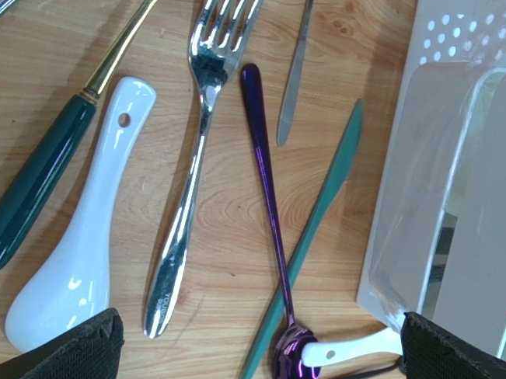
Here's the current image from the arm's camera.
forward end effector travel left to the silver fork	0.141 m.
end effector lateral offset to the silver fork	0.022 m to the left.
end effector lateral offset to the teal knife	0.045 m to the right.
the purple spoon separation from fingertips	0.195 m.
forward reach from the jaw tips to the teal knife	0.150 m.
